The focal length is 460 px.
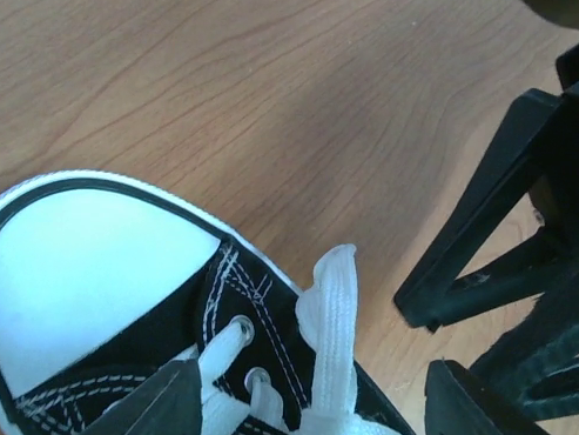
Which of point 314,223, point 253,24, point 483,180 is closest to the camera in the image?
point 483,180

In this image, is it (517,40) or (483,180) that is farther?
(517,40)

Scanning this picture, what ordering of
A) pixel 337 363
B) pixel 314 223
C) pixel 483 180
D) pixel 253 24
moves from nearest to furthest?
1. pixel 337 363
2. pixel 483 180
3. pixel 314 223
4. pixel 253 24

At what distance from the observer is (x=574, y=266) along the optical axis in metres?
0.10

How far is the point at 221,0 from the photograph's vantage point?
237mm

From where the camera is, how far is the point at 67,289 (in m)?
0.12

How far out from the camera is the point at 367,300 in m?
0.20

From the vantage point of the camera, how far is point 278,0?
25.2cm

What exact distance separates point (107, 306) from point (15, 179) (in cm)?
7.6

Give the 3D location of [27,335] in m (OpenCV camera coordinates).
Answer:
(-0.065, 0.029, 0.116)

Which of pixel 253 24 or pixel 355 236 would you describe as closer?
pixel 355 236

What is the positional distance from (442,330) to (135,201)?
14.3cm

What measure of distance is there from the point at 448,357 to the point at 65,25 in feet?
0.72

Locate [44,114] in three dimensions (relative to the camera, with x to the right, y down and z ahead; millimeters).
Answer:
(-94, -40, 181)

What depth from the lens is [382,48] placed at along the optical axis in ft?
0.87

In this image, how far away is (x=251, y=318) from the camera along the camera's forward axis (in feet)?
0.47

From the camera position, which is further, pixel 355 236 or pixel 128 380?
pixel 355 236

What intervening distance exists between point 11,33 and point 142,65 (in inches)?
1.99

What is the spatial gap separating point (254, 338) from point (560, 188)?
4.13 inches

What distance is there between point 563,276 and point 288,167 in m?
0.13

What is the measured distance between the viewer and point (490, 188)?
13.2 cm

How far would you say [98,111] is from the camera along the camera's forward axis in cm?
18.9

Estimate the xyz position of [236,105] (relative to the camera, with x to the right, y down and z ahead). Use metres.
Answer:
(-0.024, -0.052, 0.214)
